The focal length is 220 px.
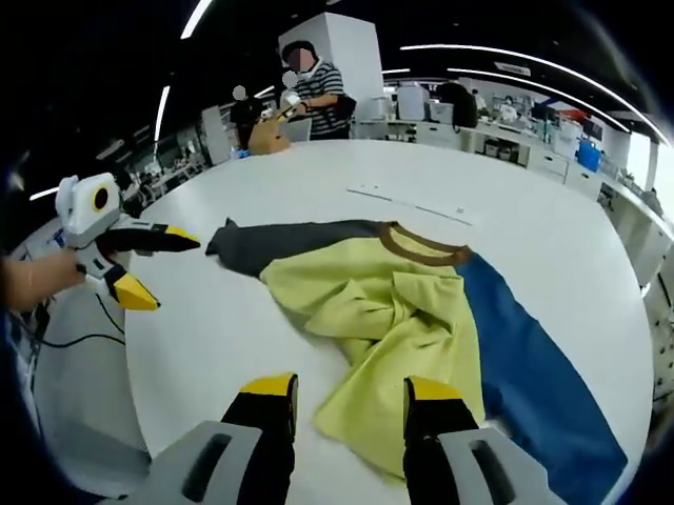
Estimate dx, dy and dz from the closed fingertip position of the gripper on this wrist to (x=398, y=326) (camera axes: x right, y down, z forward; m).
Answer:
(0.034, -0.008, 0.058)

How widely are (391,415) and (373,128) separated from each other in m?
2.865

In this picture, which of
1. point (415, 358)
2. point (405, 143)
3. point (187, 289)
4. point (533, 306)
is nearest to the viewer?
point (415, 358)

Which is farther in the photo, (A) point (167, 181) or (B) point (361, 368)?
(A) point (167, 181)

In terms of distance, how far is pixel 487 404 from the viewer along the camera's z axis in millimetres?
132

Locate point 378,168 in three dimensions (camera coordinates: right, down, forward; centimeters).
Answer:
(9.3, -30.0, 59.2)

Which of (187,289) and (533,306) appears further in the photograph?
(187,289)

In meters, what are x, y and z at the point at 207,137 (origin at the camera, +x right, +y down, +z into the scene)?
(-3.614, -3.538, 4.195)

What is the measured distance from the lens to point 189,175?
379.9 centimetres

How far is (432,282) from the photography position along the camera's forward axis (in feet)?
0.609

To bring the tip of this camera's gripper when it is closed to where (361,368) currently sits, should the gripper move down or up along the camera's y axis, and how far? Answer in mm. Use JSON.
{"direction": "down", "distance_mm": 23}

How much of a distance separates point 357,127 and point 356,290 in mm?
2644

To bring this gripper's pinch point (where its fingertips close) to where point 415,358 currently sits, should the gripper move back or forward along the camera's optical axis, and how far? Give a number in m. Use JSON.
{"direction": "forward", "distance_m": 0.035}

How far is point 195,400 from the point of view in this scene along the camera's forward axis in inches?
6.51

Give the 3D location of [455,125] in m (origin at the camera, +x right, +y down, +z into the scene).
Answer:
(1.015, -1.368, 1.562)

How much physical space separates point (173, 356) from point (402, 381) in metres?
0.273

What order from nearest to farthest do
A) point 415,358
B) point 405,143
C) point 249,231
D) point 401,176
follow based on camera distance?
point 415,358 < point 249,231 < point 401,176 < point 405,143

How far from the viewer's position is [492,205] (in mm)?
376

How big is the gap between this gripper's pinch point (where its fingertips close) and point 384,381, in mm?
40

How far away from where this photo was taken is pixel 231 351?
211 millimetres

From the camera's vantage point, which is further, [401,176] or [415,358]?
[401,176]

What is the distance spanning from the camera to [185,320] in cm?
25.2

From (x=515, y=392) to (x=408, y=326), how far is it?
0.404 ft

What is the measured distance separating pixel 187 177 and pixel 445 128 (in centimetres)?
509.9

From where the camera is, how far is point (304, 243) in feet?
1.104

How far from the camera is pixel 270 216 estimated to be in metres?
0.445

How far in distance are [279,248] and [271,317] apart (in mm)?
130
